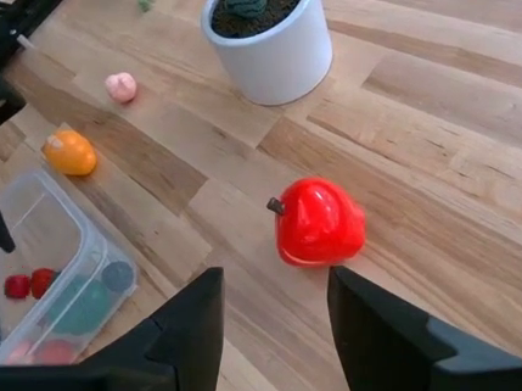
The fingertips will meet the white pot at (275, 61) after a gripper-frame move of 1.4 cm to the right, 6.1 cm up and 23.3 cm forward.
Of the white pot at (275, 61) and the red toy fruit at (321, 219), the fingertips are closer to the red toy fruit.
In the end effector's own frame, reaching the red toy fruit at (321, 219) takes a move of 3.7 cm to the right, 3.1 cm down and 12.9 cm forward.
